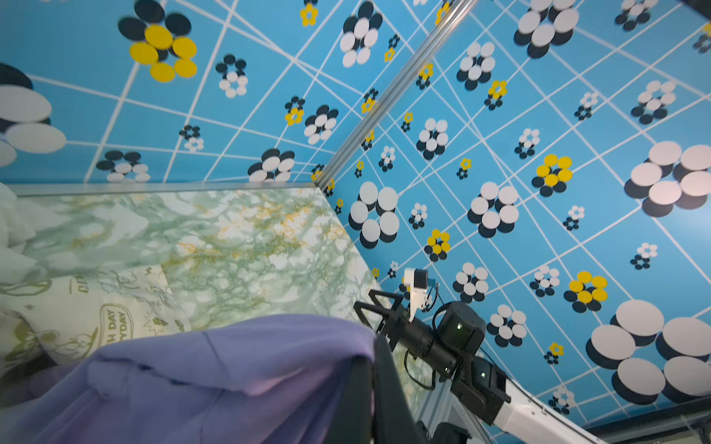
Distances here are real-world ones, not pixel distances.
[request] Between the spot at pixel (585, 315) and the spot at pixel (80, 324), what's the distance? Round it.
[reply] Approximately 94 cm.
[request] For this image, determine the depth of the spot at pixel (321, 240). Round it.
[reply] Around 78 cm.
[request] What distance is there between the spot at pixel (437, 232) and the spot at pixel (333, 116)? Round it.
[reply] 46 cm or so.
[request] How far do you reckon the spot at pixel (321, 240) is from the spot at pixel (543, 322)? Round it.
[reply] That's roughly 65 cm.
[request] Of the spot at pixel (171, 72) and the spot at pixel (585, 315), which has the smaller depth?
[reply] The nearer one is the spot at pixel (171, 72).
